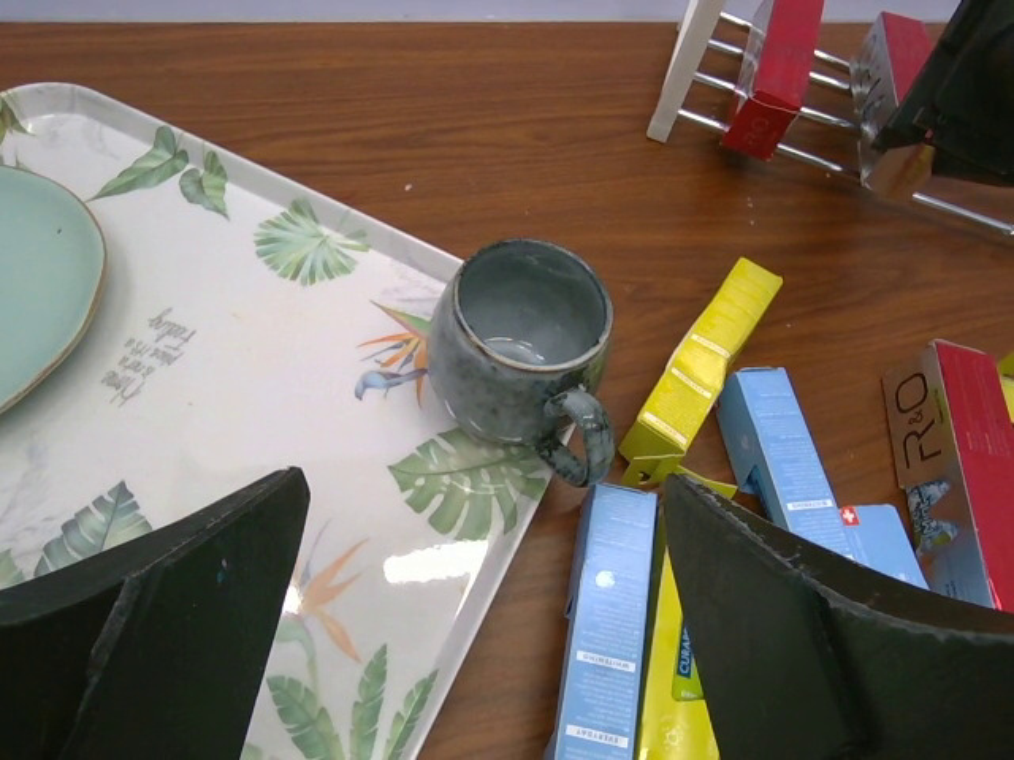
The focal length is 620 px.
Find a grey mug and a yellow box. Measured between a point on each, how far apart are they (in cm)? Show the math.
Grey mug: at (523, 317), depth: about 36.0 cm
Yellow box: at (674, 412), depth: about 33.8 cm
Offset in the image plane: about 9.8 cm
Depth offset = 36.0 - 33.8 = 2.2 cm
Distance = sqrt(offset in the image plane^2 + depth offset^2) = sqrt(9.8^2 + 2.2^2) = 10.0 cm
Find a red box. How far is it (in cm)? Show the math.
Position in the image: (777, 67)
Edges: (742, 66), (807, 83)
Apparent size = sqrt((807 - 742)^2 + (83 - 66)^2) = 67 px
Physical size: about 5.1 cm
Distance = focal length * physical size / apparent size = 620 * 5.1 / 67 = 47.2 cm
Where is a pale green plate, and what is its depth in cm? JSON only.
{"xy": [51, 238], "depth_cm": 36.1}
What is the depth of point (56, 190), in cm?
36.9
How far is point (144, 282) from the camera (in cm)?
37.1
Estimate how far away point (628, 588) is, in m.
0.291
